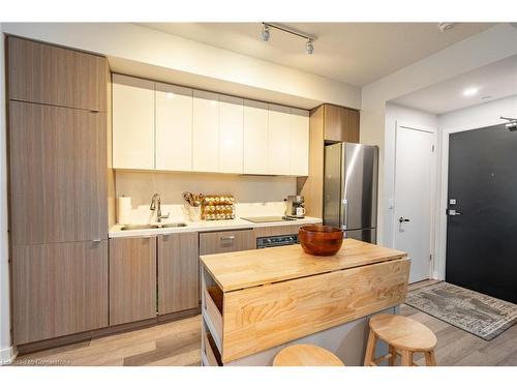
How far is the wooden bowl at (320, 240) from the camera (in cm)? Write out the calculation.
Edges: (298, 239), (343, 239)
Physical span ≈ 27.9 cm
Apparent span = 343 - 298 = 45 px
Focal length ≈ 230 px
Distance from the camera = focal length * physical span / apparent span = 230 * 27.9 / 45 = 142.6 cm
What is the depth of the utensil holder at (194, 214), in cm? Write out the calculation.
Edges: (194, 206), (194, 221)
Physical span ≈ 18.6 cm
Apparent span = 221 - 206 = 15 px
Distance from the camera = focal length * physical span / apparent span = 230 * 18.6 / 15 = 285.2 cm
